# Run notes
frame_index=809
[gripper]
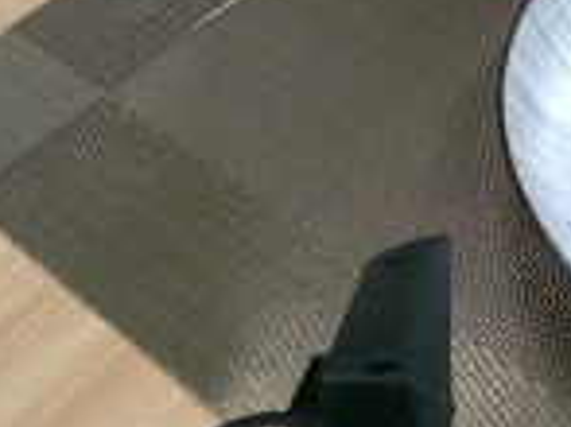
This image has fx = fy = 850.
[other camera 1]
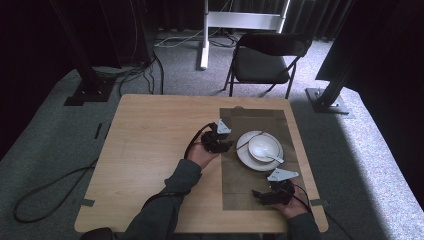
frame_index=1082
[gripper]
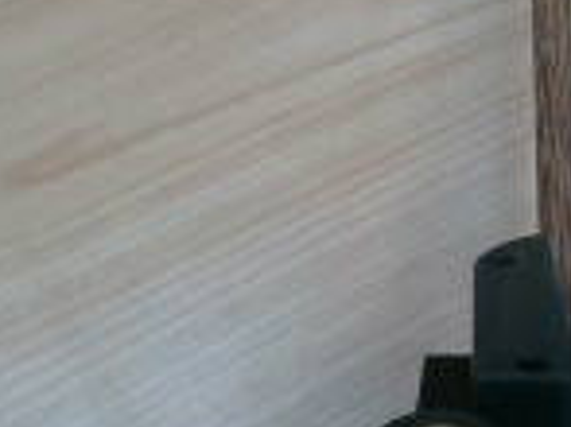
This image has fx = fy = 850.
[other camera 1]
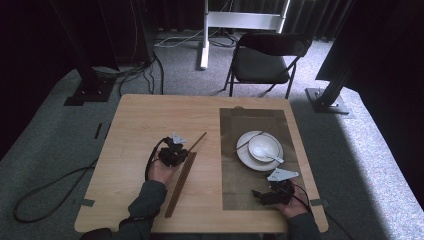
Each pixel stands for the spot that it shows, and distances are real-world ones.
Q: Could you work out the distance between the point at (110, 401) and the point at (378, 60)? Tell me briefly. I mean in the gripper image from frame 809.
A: roughly 0.12 m
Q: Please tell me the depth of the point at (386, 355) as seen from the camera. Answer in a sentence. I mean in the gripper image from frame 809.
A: Its depth is about 0.08 m.
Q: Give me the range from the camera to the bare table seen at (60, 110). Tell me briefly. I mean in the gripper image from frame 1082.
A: About 0.18 m.
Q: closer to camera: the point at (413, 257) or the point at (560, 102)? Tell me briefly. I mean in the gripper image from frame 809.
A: The point at (413, 257), it seems.
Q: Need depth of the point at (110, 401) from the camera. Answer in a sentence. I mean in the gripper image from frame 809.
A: It's roughly 0.21 m from the lens.
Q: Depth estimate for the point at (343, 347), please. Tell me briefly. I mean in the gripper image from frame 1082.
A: Roughly 0.15 m from the viewpoint.
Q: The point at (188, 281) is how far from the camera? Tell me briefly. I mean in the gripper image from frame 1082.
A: Roughly 0.16 m from the viewpoint.
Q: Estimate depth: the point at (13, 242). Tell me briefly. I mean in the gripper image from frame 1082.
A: Close to 0.17 m.
